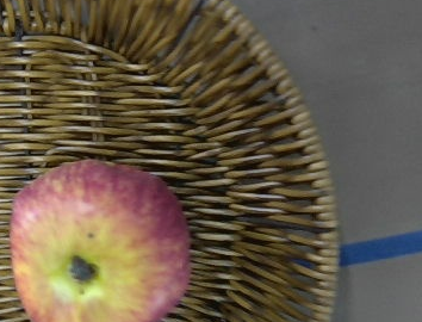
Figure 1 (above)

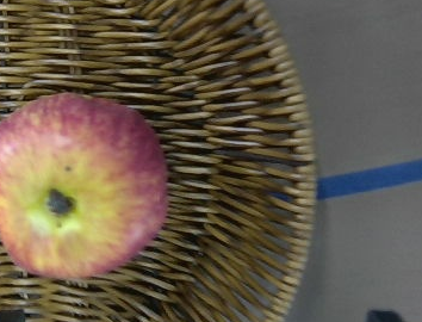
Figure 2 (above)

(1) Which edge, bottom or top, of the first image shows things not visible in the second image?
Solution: top
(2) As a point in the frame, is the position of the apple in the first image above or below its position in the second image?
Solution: below
